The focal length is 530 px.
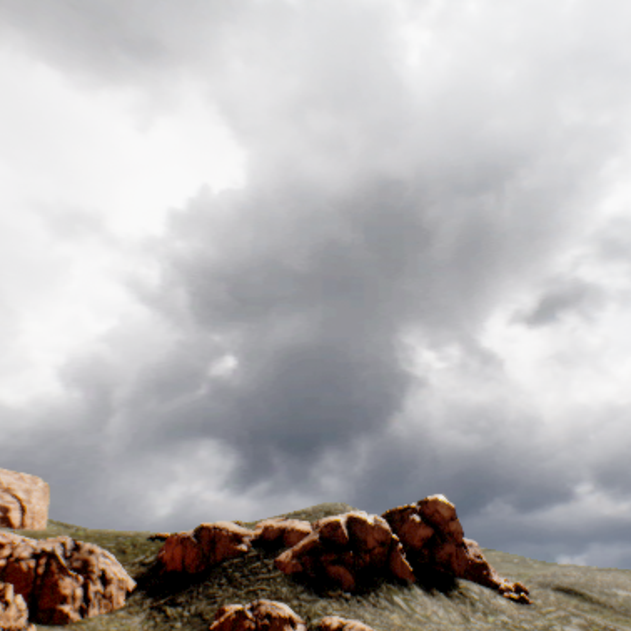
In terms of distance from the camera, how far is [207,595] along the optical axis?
1810 inches

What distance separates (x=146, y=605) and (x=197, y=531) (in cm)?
776

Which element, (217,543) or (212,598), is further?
(217,543)

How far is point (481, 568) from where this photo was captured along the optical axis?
5505 centimetres

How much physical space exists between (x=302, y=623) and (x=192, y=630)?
820cm

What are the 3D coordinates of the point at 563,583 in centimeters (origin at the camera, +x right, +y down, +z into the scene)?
(3404, 3596, 7223)

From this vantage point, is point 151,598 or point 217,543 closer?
point 151,598

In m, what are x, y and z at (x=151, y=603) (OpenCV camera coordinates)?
(-12.40, 22.56, 46.29)

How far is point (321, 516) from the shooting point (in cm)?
5350

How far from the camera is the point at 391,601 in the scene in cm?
4324

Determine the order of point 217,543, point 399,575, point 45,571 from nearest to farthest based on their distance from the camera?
point 45,571 < point 399,575 < point 217,543

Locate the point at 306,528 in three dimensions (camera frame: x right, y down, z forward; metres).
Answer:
(-0.25, 18.95, 50.32)

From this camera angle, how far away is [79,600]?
4357 centimetres

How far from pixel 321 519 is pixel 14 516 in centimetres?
4357

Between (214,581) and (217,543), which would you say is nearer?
(214,581)

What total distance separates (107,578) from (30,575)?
561 cm

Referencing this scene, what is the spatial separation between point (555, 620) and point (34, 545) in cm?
4340

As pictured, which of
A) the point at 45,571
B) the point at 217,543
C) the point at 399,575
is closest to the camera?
the point at 45,571

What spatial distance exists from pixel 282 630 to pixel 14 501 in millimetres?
50061

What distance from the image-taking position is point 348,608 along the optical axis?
41.7m

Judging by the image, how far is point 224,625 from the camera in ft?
131

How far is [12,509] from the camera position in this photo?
73.3 metres

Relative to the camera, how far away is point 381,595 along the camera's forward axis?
43503 millimetres
